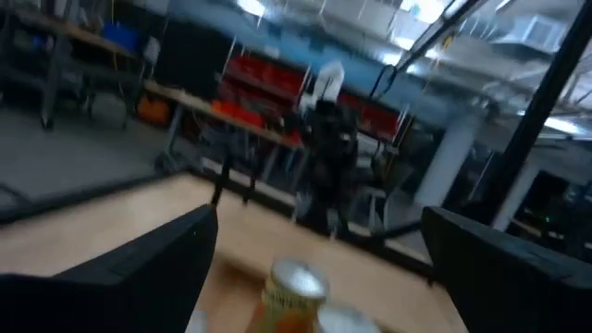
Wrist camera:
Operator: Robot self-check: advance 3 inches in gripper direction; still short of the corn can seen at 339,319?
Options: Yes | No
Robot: Yes
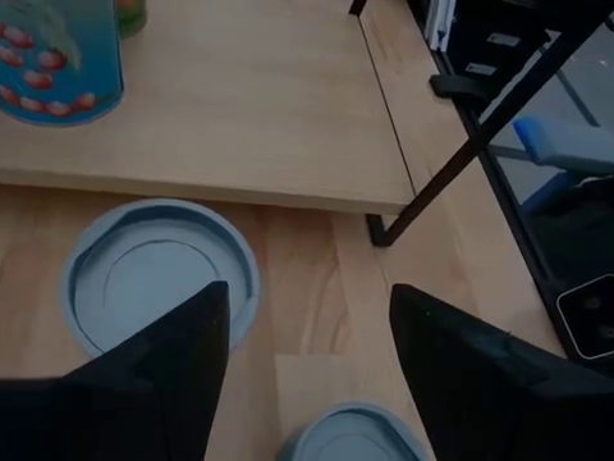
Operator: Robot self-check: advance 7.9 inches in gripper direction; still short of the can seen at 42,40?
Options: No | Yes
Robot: No
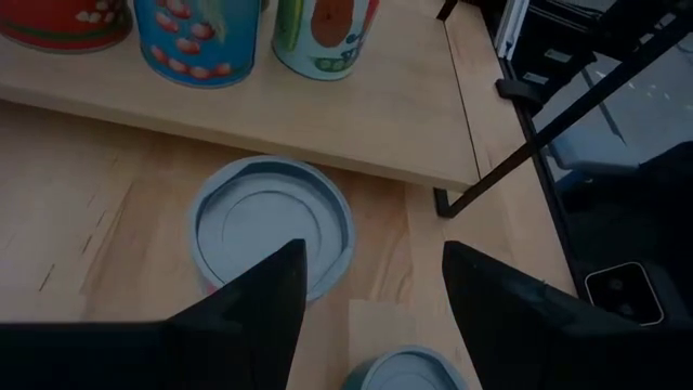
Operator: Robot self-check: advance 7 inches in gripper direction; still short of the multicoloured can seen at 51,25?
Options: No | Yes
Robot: No
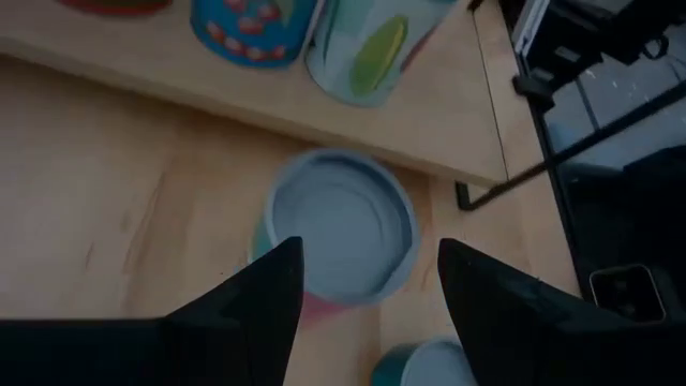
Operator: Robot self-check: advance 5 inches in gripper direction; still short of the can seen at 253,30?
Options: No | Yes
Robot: No
